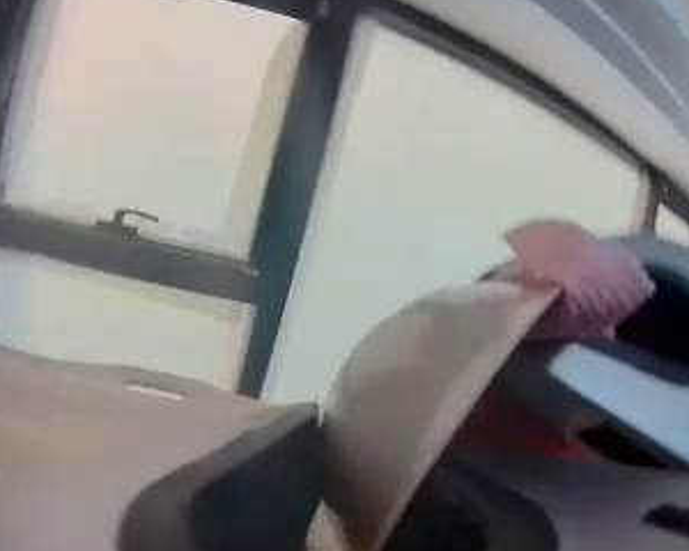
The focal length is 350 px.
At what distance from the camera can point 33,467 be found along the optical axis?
0.334 m

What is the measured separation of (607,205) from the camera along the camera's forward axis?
133.8 cm

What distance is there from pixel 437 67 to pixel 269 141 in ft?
1.881

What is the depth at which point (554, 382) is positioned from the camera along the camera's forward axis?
9.6cm

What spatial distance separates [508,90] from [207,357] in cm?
131.8

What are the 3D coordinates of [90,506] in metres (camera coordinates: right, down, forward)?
(-0.309, 0.299, 0.334)

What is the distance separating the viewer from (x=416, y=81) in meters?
0.943

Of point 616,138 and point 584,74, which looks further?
point 616,138

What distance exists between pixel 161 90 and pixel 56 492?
2.904ft

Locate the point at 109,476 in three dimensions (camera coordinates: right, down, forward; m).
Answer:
(-0.316, 0.285, 0.388)

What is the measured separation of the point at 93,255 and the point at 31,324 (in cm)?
32.5

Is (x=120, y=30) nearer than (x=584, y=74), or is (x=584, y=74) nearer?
(x=120, y=30)

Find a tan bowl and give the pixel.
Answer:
[428,370]

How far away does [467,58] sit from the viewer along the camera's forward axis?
0.944 meters

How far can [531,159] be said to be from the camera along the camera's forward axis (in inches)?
45.10

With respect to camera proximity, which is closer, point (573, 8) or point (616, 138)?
point (573, 8)

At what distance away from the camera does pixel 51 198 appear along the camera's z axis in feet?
2.469

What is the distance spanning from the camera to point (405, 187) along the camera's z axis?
102.3 centimetres
